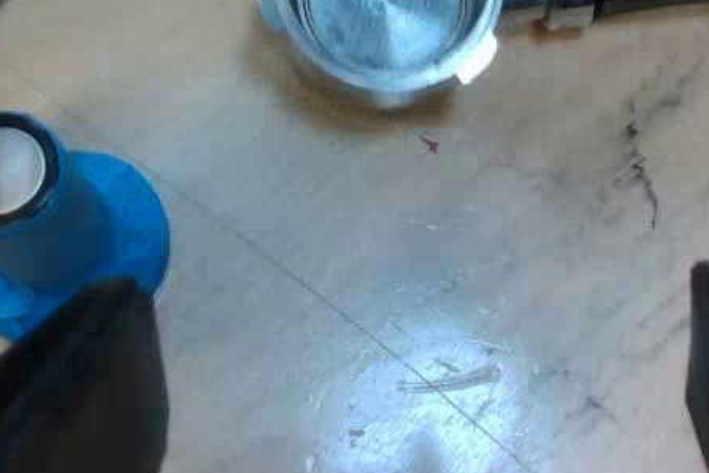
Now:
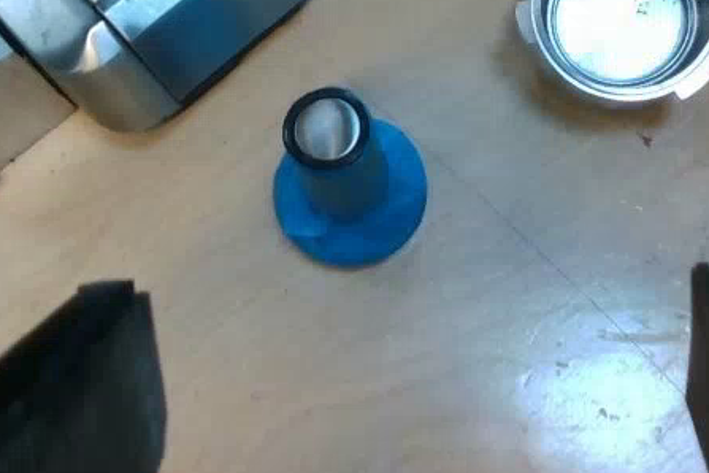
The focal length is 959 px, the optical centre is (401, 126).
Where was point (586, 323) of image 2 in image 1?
[381, 375]
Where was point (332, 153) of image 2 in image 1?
[5, 203]
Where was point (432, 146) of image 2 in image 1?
[173, 179]
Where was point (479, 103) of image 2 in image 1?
[230, 120]
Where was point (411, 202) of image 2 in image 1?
[148, 255]
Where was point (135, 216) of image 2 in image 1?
out of view
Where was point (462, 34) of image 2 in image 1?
[201, 36]
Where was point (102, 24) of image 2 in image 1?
out of view
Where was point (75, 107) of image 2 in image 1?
out of view
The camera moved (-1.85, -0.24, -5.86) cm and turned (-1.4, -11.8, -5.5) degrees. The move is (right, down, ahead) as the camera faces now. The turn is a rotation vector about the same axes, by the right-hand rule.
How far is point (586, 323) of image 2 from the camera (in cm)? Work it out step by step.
Same point in image 1: (381, 375)
Lens distortion: small
Corrected for the turn = (381, 375) rotated by (1.4, 11.8, 5.5) degrees = (557, 360)
Disparity in y = 360 - 323 = 37 px
Pixels from centre = 360 - 126 = 234 px
Depth = (focal length * move down - pixels from centre * move ahead) / disparity = (959 * (-0.24) - 234 * (-5.86)) / 37 = (-230.16 - (-1371.24)) / 37 = 1141.08 / 37 = 30.8 cm
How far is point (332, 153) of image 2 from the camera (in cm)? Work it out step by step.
Same point in image 1: (5, 203)
Lens distortion: small
Corrected for the turn = (5, 203) rotated by (1.4, 11.8, 5.5) degrees = (217, 149)
Disparity in x = 217 - 332 = -115 px
Pixels from centre = 217 - 401 = -184 px
Depth = (focal length * move right - pixels from centre * move ahead) / disparity = (959 * (-1.85) - (-184) * (-5.86)) / (-115) = (-1774.15 - 1078.24) / (-115) = -2852.39 / (-115) = 24.8 cm
